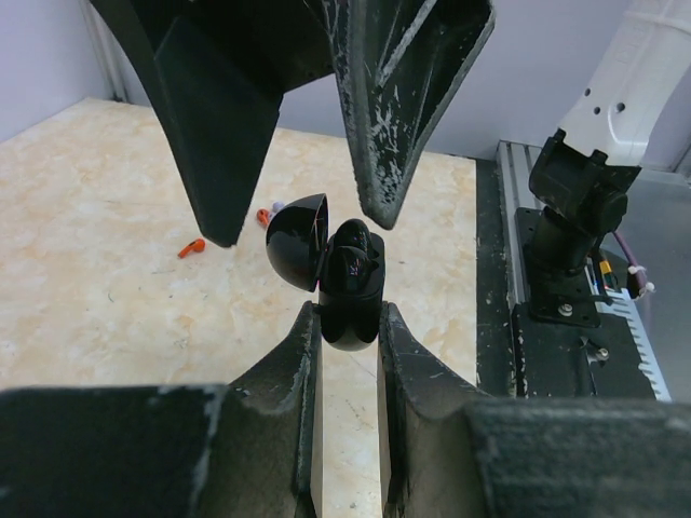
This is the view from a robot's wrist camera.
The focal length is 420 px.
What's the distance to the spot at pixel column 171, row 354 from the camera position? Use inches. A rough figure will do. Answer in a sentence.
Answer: From the lens, the spot at pixel column 171, row 354 is about 15 in away.
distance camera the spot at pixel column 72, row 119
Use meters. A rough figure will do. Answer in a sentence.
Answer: Looking through the camera, the spot at pixel column 72, row 119 is about 0.70 m away.
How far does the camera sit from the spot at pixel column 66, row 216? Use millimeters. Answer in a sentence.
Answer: The spot at pixel column 66, row 216 has a depth from the camera of 505 mm.
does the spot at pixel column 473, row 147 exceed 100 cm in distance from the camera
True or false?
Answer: False.
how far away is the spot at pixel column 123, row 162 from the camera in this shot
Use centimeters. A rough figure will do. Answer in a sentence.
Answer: Measured from the camera, the spot at pixel column 123, row 162 is 61 cm away.
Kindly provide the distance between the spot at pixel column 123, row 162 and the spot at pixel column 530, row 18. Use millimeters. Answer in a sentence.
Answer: The direct distance between the spot at pixel column 123, row 162 and the spot at pixel column 530, row 18 works out to 625 mm.
